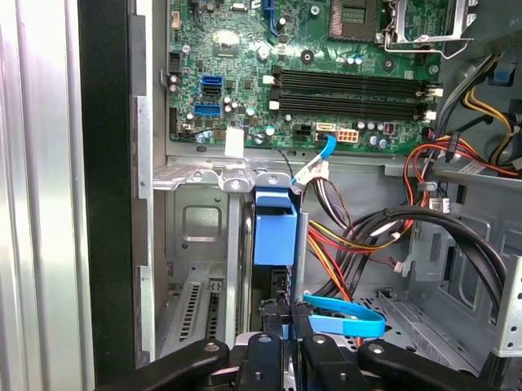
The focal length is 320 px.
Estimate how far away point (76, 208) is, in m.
0.31
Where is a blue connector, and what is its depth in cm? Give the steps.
Pixel: (204, 110)
Endpoints: (193, 109), (221, 111)
Size in the image = √((221 - 193)² + (111 - 109)²) = 28 px
Actual size ≈ 2.5 cm
Depth = focal length × actual size / size in the image = 320 × 2.5 / 28 = 28.6 cm
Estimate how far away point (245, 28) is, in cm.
28.0
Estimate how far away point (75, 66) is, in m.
0.29
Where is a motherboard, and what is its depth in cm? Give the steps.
Pixel: (292, 73)
Endpoints: (169, 76), (437, 76)
Size in the image = 437 - 169 = 268 px
Actual size ≈ 24.6 cm
Depth = focal length × actual size / size in the image = 320 × 24.6 / 268 = 29.4 cm
